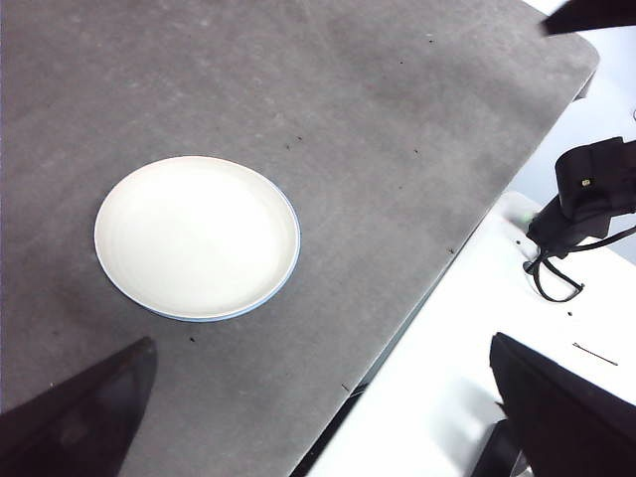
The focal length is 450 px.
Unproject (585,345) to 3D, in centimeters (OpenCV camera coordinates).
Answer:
(30.0, 12.3, 52.3)

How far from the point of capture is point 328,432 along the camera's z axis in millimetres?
430

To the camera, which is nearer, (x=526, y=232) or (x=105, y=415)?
(x=105, y=415)

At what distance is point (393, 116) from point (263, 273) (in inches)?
12.78

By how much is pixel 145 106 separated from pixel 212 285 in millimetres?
270

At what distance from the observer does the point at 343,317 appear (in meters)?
0.49

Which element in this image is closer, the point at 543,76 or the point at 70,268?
the point at 70,268

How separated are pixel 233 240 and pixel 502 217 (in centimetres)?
35.2

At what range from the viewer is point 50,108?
555 mm

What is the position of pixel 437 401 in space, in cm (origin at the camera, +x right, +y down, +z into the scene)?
(11.4, 16.6, 46.0)

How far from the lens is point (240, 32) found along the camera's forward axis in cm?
69.7

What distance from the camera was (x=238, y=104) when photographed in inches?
24.24

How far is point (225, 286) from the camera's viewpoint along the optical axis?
47.7 centimetres

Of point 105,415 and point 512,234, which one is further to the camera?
point 512,234

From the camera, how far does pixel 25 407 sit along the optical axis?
8.6cm

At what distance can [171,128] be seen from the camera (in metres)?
0.57

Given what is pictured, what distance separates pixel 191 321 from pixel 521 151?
52.7 cm

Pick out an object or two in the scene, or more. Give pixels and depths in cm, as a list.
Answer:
- white plate [198,236]: 50.2 cm
- blue plate [281,279]: 48.3 cm
